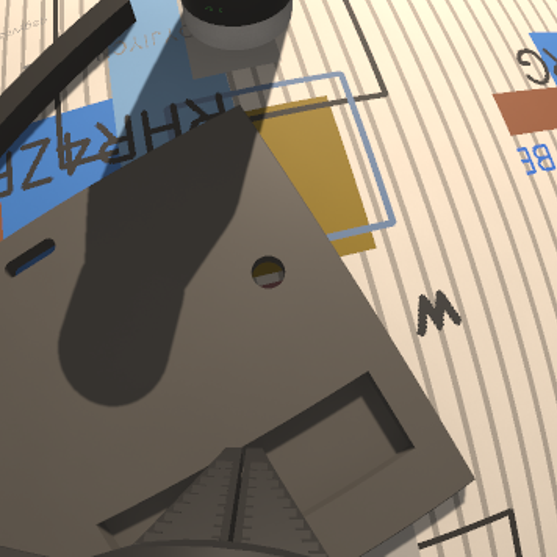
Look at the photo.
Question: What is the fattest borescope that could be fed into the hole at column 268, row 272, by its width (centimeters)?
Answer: 1.1

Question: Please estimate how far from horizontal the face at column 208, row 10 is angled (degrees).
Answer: 90

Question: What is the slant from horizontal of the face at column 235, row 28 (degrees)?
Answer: 89

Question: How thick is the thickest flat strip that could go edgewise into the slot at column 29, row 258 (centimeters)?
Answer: 0.6

